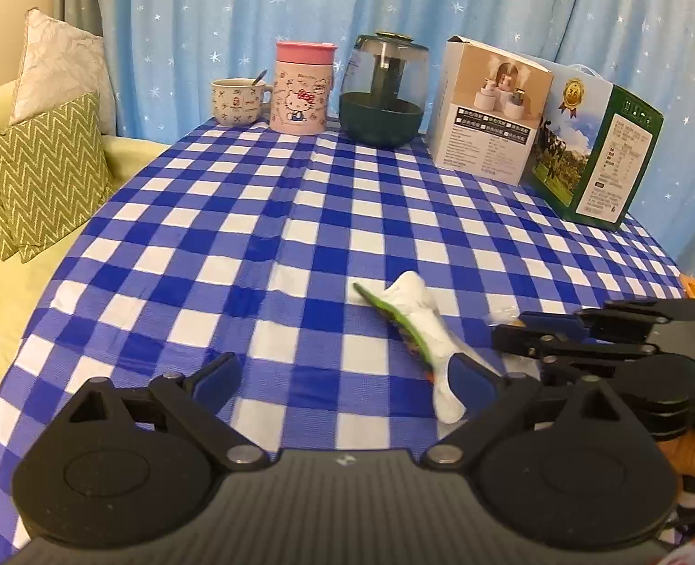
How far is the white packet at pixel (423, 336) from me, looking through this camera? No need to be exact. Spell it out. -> nineteen centimetres
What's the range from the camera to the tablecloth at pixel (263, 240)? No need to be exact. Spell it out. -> twenty-seven centimetres
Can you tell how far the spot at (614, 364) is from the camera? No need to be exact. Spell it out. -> eleven centimetres
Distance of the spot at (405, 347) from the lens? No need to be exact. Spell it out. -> twenty-one centimetres
